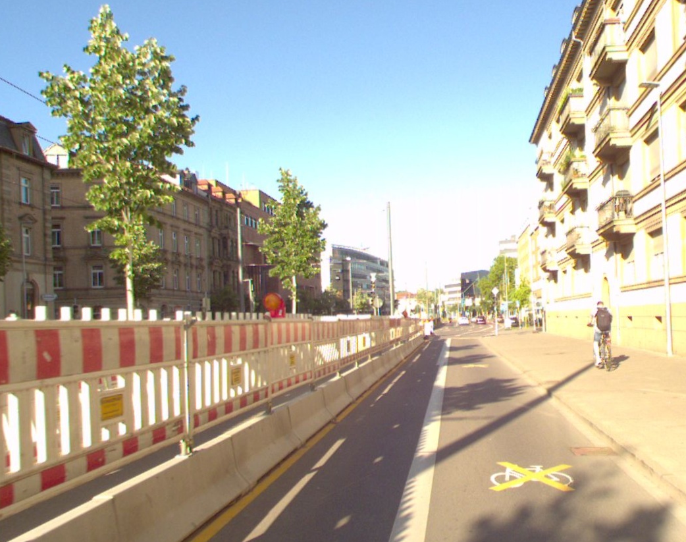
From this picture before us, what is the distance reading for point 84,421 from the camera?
3.96 m

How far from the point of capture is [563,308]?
128ft

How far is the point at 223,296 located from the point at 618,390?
64.7 metres

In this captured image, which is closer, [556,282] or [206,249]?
[556,282]

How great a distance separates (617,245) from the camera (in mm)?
24739

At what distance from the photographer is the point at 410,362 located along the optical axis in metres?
21.8

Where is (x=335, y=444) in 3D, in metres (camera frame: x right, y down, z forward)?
(-0.04, 2.13, 7.89)

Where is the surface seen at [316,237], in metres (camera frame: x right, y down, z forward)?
(-0.63, -0.98, 20.24)

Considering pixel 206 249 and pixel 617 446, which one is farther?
pixel 206 249

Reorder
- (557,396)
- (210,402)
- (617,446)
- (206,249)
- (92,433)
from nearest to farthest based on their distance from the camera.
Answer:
(92,433), (210,402), (617,446), (557,396), (206,249)

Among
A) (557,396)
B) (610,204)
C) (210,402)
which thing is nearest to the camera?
(210,402)

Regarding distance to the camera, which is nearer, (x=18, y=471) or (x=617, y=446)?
(x=18, y=471)

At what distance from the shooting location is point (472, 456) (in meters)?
6.83

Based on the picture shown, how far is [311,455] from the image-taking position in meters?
7.31

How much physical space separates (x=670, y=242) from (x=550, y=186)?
2582cm

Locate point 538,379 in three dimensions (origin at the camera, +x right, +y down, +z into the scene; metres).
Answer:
(4.54, 2.46, 14.02)

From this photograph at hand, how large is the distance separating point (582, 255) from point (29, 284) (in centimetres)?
3692

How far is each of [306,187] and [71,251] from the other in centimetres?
4853

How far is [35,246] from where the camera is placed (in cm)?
4836

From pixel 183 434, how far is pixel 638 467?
4.33m

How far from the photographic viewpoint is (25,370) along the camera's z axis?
3410 millimetres

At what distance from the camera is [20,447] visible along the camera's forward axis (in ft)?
10.9

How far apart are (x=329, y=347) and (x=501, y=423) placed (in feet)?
10.6
